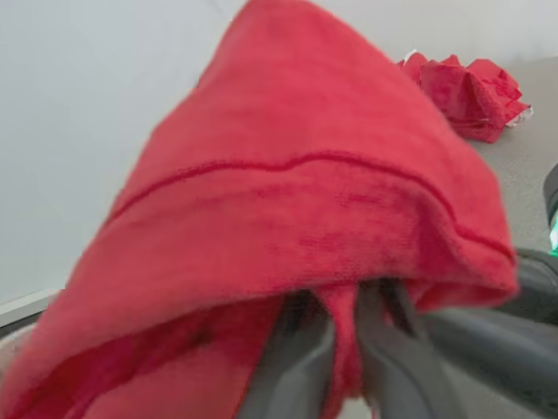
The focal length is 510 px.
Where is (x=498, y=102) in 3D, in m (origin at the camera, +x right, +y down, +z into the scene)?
(0.260, -0.128, 0.582)

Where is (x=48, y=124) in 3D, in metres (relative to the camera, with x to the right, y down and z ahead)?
(-0.248, -0.093, 0.581)

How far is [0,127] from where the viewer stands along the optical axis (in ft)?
1.81

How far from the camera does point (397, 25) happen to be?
850 mm

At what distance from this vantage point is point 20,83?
54.0cm

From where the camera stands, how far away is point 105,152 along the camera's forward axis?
64.3 centimetres

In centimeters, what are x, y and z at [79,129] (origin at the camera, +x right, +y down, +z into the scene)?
(-22.5, -9.1, 60.6)

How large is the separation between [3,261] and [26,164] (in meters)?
0.13

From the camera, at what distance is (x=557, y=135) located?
653 mm

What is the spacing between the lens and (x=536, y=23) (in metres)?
1.15

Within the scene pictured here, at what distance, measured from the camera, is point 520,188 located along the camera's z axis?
536mm

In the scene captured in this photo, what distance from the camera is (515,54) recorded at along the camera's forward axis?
46.20 inches

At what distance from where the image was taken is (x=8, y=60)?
1.710 ft
